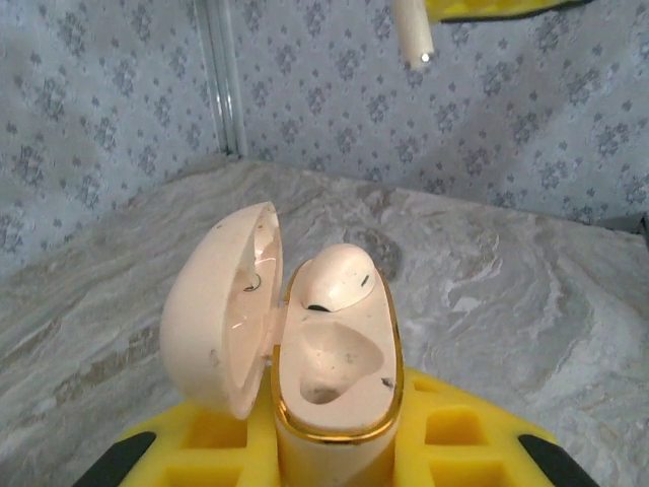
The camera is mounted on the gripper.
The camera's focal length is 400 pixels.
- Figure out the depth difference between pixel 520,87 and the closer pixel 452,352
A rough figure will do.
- about 0.19 metres
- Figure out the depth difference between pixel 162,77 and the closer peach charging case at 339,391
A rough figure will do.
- about 0.57 metres
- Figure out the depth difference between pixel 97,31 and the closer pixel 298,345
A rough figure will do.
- about 0.46 metres
